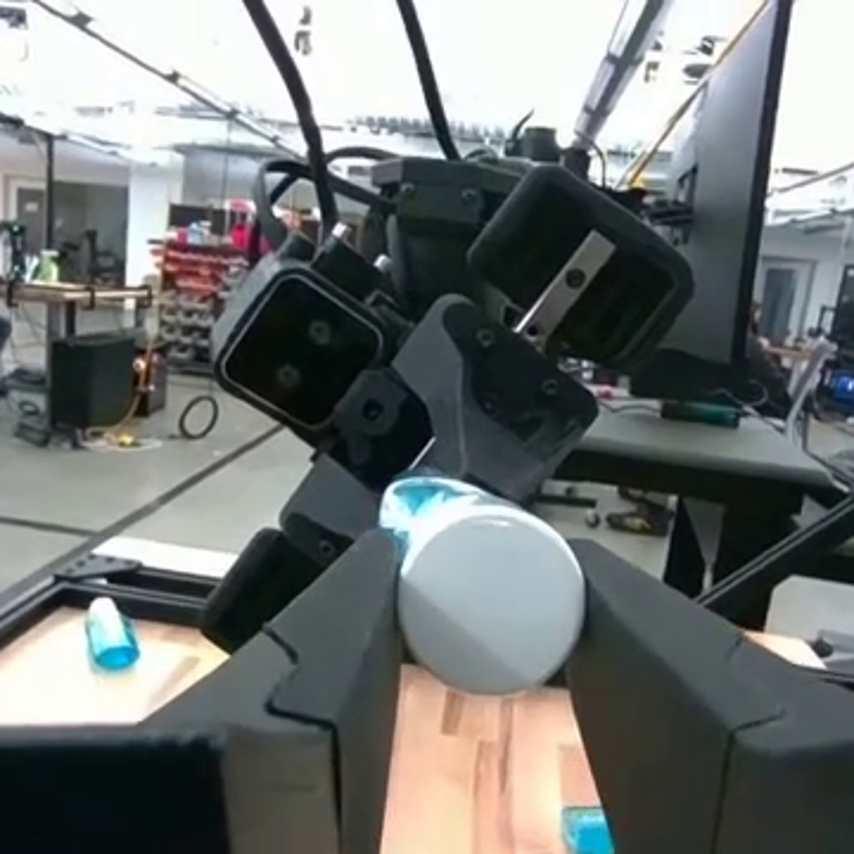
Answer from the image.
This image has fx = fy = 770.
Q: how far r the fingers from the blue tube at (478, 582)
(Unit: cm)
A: ~1.8 cm
